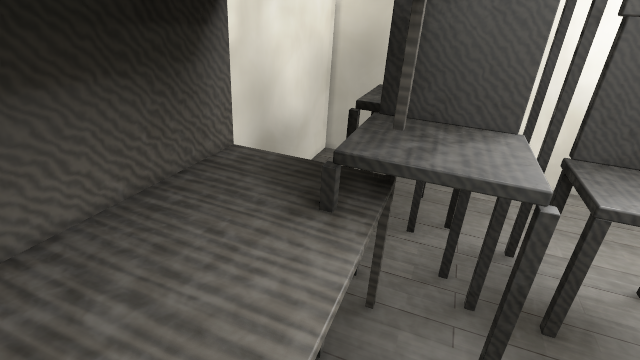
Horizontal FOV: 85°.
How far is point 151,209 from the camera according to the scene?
0.794 metres

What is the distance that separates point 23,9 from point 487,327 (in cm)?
144.8

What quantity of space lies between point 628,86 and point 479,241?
32.68 inches

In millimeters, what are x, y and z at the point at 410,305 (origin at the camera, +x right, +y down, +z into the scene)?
(327, 453, 1263)

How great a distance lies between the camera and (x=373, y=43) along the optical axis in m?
2.300

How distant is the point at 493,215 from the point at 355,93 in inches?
62.08

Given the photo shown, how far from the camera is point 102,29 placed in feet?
2.267

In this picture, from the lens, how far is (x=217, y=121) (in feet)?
3.607

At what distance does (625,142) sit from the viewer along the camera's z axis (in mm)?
1211

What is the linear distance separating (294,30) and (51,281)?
159.6 centimetres

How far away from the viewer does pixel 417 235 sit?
66.08 inches

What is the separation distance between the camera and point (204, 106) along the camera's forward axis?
1.026 metres

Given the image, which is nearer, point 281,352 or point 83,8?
point 281,352

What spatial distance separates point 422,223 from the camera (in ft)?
5.843

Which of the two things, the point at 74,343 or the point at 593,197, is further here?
the point at 593,197

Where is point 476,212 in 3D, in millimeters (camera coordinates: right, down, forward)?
(858, 178, 1920)

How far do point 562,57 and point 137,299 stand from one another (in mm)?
2342

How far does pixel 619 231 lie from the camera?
1830mm

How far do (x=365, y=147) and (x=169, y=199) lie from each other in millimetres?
483

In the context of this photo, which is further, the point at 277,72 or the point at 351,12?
the point at 351,12

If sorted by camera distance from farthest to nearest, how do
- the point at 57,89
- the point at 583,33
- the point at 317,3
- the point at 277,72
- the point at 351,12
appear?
the point at 351,12, the point at 317,3, the point at 277,72, the point at 583,33, the point at 57,89

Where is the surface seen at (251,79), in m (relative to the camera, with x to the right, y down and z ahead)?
(-0.301, -0.441, 1.536)

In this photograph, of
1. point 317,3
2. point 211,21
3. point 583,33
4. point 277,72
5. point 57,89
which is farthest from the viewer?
point 317,3
